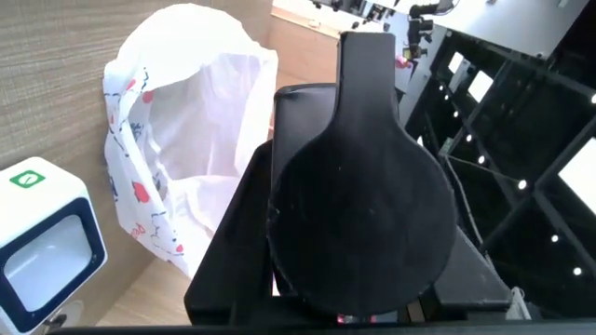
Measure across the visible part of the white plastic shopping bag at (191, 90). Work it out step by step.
Physical span ≈ 30.6 cm
Endpoints: (120, 224), (231, 17)
Span in the image = sqrt((231 - 120)^2 + (224 - 17)^2) = 235 px
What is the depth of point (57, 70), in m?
0.261
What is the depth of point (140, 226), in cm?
38.3
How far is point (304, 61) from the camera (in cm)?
76.8
